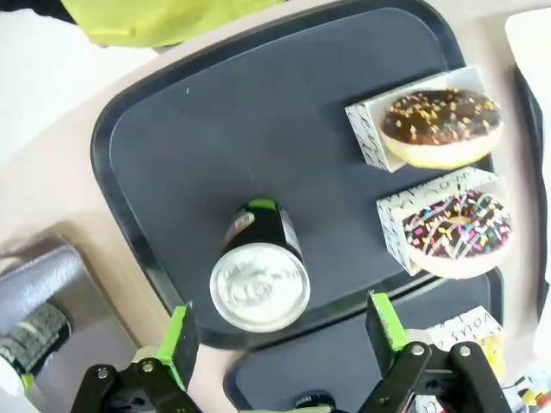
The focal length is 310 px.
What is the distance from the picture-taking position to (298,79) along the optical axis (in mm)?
243

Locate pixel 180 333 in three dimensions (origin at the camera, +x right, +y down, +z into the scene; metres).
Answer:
(-0.040, 0.053, 0.120)

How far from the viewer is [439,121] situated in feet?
0.561

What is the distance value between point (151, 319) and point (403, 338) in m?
0.266

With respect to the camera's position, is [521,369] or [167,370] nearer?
[167,370]

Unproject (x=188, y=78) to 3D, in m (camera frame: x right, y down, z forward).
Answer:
(-0.072, -0.106, 0.240)

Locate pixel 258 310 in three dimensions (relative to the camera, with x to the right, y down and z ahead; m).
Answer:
(-0.009, 0.055, 0.161)

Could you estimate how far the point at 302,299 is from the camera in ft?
0.528

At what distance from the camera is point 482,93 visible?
19.4 cm

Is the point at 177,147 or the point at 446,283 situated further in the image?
the point at 446,283

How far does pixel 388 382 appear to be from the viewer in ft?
0.286

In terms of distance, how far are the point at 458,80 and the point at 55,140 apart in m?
0.354

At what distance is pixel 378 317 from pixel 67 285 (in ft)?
1.022

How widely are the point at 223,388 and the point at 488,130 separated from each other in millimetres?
355

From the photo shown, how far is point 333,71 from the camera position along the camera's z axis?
24.2 cm

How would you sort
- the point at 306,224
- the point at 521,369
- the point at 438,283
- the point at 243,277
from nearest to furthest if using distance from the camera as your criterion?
the point at 243,277, the point at 306,224, the point at 438,283, the point at 521,369

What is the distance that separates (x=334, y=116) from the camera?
25.1 cm

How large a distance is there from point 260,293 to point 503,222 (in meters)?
0.183

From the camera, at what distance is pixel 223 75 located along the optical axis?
0.241 m

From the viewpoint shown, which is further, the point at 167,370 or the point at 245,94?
the point at 245,94

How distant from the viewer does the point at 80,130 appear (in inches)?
9.67

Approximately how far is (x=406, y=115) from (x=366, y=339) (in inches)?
9.32

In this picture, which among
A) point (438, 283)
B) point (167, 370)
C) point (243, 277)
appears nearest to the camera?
point (167, 370)
